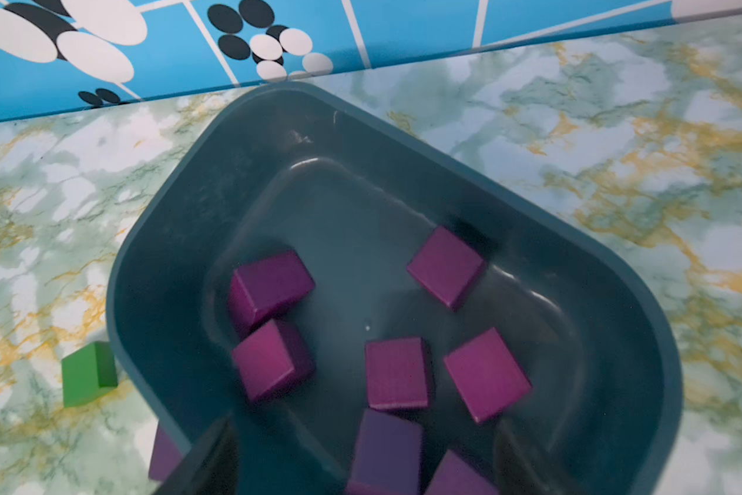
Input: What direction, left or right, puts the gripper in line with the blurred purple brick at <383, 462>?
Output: From what I can see, right.
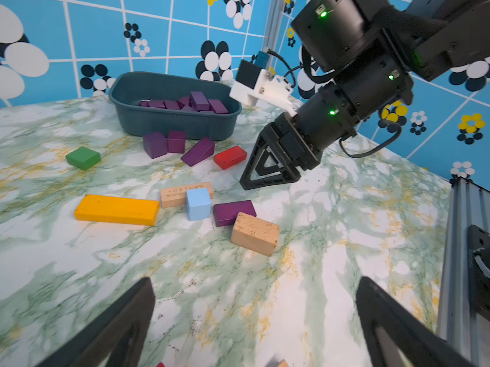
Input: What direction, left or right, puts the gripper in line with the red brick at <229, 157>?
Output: From what I can see, left.
